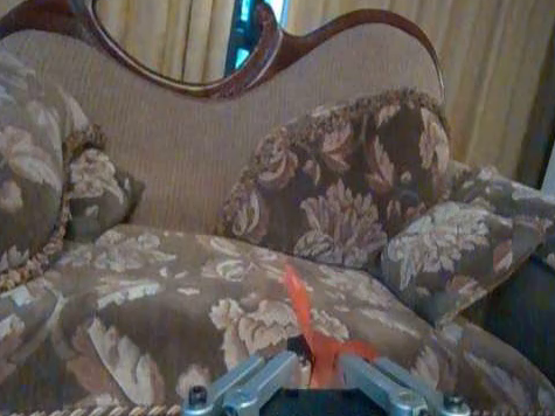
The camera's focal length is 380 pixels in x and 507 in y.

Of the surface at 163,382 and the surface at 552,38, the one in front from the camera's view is the surface at 163,382.
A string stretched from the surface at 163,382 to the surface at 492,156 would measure 270 cm.
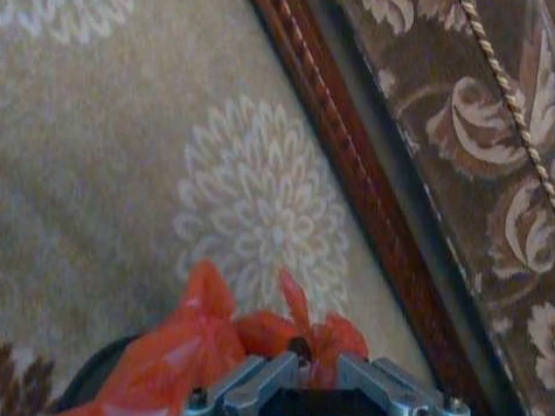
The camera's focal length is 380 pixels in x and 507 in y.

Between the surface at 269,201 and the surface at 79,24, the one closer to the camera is the surface at 79,24.
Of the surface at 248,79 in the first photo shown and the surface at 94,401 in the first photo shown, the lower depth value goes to the surface at 94,401 in the first photo shown.
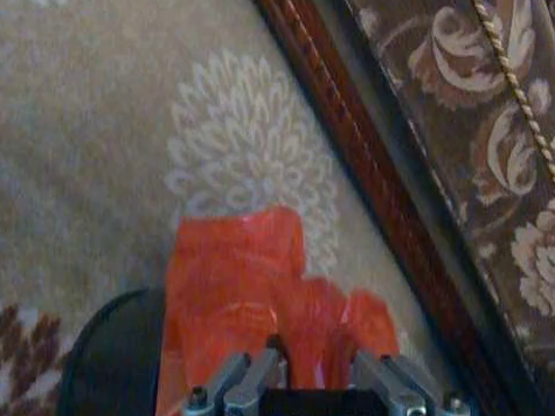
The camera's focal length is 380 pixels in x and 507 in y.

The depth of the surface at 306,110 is 91 cm.
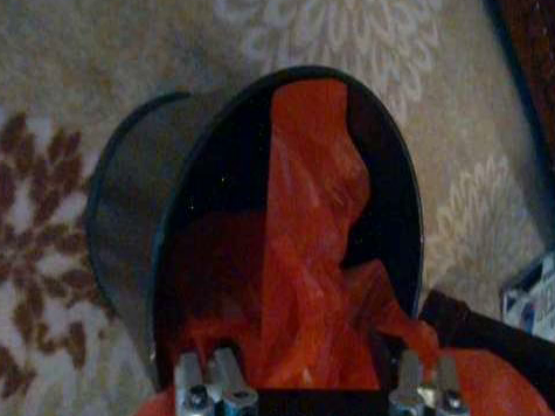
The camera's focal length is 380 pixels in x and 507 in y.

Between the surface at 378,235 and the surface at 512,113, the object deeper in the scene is the surface at 512,113.
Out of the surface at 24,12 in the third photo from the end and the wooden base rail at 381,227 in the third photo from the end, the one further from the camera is the wooden base rail at 381,227 in the third photo from the end.
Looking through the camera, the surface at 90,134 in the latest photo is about 41 cm away.
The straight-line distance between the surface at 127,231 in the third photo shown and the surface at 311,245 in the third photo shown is 40 cm.
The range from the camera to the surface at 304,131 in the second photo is 88 cm.
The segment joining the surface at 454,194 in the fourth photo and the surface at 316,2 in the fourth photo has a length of 40 cm.
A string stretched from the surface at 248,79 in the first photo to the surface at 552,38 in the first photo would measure 223 cm.
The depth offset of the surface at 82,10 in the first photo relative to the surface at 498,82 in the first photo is -119 cm.
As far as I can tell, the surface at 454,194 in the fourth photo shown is 74 cm from the camera.
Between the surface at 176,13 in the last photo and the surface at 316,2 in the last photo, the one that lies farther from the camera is the surface at 316,2 in the last photo.
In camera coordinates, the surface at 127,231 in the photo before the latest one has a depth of 58 cm.
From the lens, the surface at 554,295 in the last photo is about 100 cm away.
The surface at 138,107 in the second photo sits 63 cm from the camera.
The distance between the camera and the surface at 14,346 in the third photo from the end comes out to 46 cm.
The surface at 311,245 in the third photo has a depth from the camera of 83 cm.
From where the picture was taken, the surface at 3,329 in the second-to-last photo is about 45 cm away.
